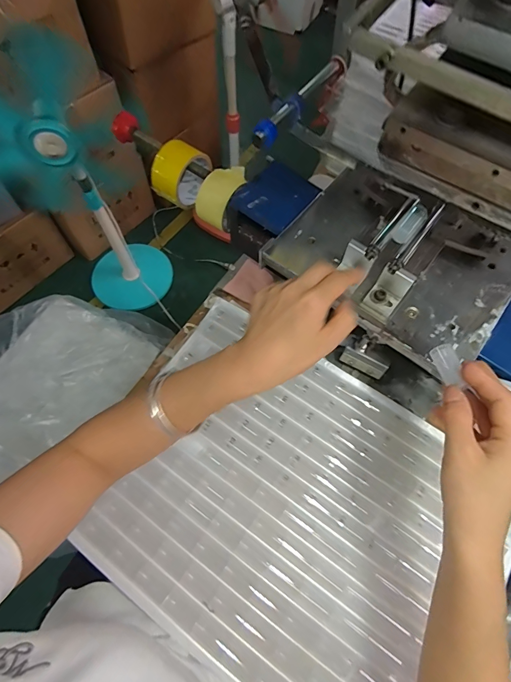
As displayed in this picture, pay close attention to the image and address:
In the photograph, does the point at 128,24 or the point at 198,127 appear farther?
the point at 198,127

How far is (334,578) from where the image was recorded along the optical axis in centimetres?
38.8

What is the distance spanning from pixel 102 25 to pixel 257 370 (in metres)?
1.085

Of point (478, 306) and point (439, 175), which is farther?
point (478, 306)

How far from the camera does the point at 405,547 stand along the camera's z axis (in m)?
0.394

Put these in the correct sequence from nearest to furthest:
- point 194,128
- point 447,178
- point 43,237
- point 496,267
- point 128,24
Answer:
point 447,178
point 496,267
point 128,24
point 43,237
point 194,128

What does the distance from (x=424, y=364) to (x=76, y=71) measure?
1.128m

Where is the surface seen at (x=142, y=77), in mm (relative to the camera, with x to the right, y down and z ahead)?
(-327, -759, 1051)

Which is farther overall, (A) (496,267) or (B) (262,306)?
(A) (496,267)

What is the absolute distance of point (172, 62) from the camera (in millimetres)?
1081

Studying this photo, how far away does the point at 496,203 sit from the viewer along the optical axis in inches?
10.85

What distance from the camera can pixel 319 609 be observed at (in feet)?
1.236

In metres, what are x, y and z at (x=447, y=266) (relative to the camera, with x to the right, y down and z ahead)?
(0.220, -0.085, 0.418)

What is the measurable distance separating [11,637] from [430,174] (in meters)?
0.410

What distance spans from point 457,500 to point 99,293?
1.275 meters

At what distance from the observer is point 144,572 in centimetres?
38.8

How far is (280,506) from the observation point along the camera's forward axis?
0.414 meters

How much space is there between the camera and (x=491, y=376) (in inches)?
10.91

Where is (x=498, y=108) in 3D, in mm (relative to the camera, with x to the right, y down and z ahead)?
(131, -125, 196)

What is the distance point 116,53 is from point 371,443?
45.20 inches

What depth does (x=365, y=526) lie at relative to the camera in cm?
40.8

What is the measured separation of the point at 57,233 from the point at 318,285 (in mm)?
1188

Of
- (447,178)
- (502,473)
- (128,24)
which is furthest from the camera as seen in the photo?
(128,24)
